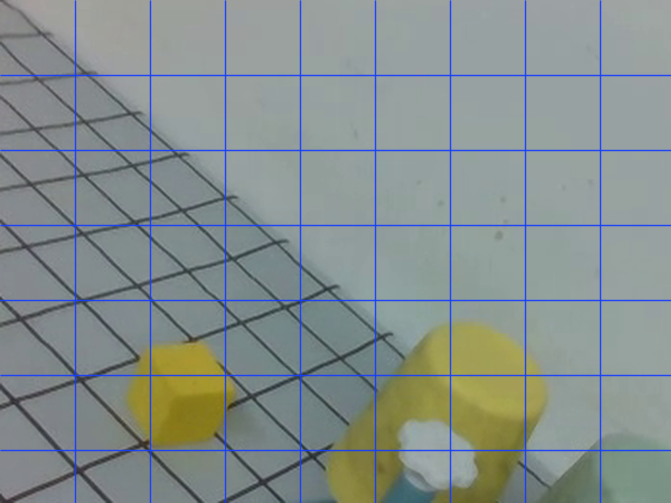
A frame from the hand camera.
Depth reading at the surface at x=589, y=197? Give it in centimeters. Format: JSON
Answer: {"value_cm": 55.8}
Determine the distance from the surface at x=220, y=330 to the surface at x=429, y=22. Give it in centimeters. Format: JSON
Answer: {"value_cm": 18.6}
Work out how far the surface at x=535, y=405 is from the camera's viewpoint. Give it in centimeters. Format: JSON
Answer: {"value_cm": 39.2}
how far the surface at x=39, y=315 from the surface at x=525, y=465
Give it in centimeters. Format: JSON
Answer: {"value_cm": 25.6}
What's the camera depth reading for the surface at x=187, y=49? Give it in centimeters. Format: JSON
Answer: {"value_cm": 68.8}
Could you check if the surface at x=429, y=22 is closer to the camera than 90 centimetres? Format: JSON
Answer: {"value": true}
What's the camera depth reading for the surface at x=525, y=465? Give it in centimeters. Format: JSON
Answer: {"value_cm": 59.9}
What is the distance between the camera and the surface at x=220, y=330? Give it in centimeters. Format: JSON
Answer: {"value_cm": 58.5}
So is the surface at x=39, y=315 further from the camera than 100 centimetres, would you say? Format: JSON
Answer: {"value": false}
